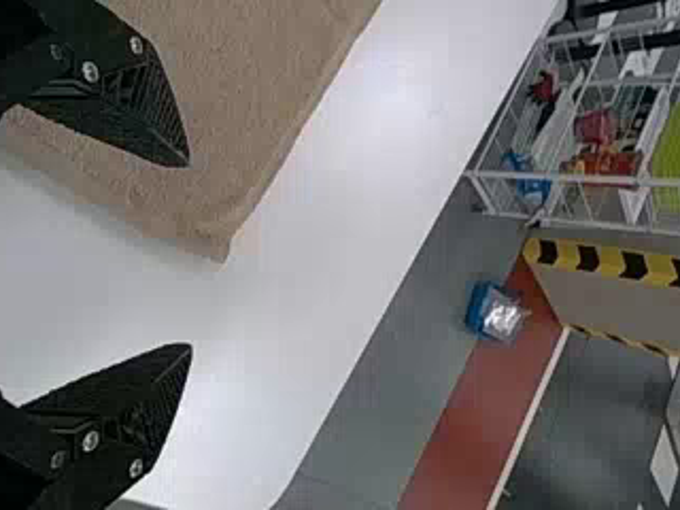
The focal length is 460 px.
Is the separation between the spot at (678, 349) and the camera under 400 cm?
yes

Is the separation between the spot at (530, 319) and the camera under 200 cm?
no

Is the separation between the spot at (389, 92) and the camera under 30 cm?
no

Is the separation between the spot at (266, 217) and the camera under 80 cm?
yes

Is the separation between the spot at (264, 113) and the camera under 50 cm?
yes

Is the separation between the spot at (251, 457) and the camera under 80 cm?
yes

